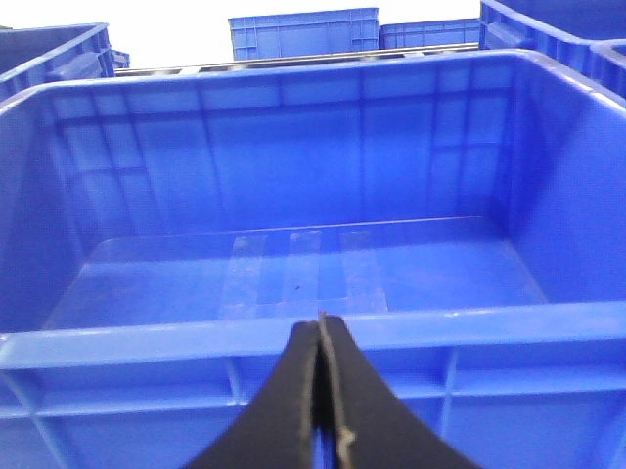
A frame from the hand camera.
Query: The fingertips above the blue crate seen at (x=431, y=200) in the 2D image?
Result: No.
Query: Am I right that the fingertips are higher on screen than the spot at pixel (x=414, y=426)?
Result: Yes.
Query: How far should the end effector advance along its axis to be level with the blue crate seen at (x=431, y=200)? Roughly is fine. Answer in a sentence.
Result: Projected onto the approach axis, the distance from the fingertips to the blue crate seen at (x=431, y=200) comes to 33cm.
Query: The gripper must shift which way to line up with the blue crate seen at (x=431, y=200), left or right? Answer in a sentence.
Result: In the photo, the blue crate seen at (x=431, y=200) is found to the right of the gripper.
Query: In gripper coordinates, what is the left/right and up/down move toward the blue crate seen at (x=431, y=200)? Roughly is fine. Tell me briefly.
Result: Go 11cm right and 7cm down.
